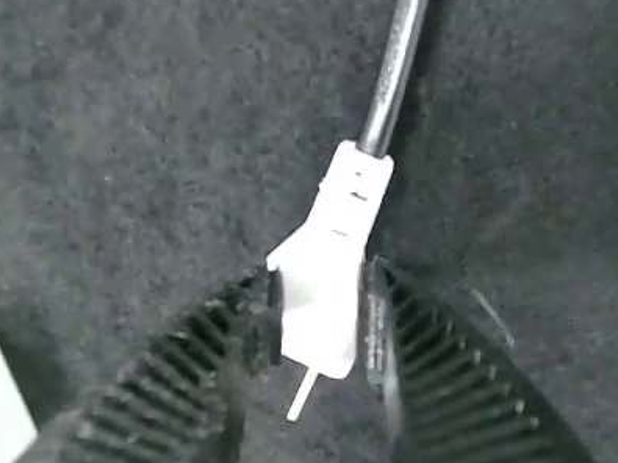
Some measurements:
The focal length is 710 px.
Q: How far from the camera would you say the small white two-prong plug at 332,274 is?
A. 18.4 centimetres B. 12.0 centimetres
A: B
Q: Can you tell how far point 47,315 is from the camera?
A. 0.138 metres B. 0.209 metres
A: A
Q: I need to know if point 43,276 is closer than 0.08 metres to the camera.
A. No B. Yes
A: A
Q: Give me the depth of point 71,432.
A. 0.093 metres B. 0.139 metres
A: A
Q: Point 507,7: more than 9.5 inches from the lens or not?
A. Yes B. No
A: B
